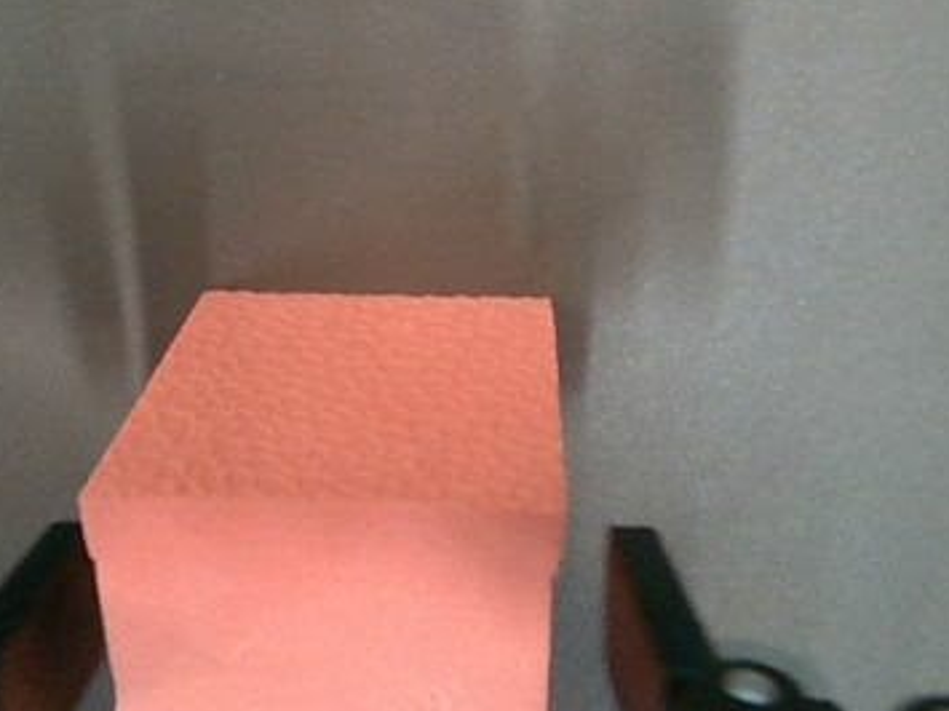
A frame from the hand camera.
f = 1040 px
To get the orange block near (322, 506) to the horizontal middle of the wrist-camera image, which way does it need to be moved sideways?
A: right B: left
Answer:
A
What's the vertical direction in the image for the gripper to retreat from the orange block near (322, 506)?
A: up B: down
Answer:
B
